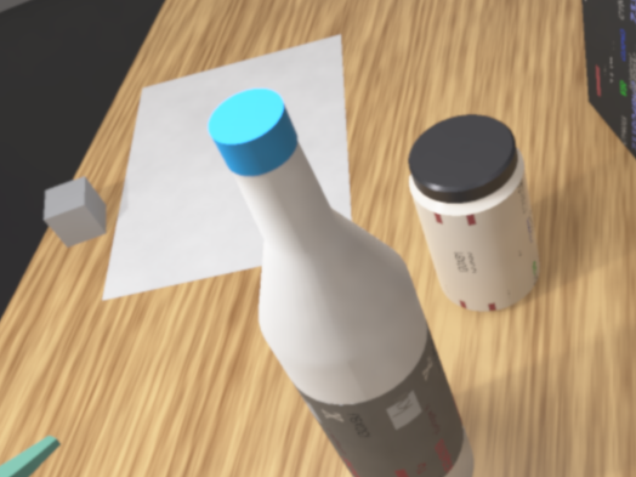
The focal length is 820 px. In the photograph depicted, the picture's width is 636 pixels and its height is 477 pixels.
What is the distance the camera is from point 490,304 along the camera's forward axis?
0.57m

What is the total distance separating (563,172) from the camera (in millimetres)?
647

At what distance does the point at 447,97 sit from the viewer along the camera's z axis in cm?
74.7

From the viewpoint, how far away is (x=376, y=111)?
0.77 metres

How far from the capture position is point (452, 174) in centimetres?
50.0

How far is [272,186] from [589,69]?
42.9cm

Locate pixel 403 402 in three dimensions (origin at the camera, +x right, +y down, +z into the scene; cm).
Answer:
(4.2, 8.1, 40.1)

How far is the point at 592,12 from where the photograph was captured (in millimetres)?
606

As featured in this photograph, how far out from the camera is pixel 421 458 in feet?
1.45

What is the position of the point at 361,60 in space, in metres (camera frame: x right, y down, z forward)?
(0.043, -0.176, 0.823)

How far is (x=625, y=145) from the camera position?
641mm

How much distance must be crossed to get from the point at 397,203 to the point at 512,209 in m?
0.18

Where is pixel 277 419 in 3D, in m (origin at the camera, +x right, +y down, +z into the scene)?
(-0.029, 0.129, 0.578)

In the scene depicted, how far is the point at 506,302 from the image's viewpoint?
1.869ft
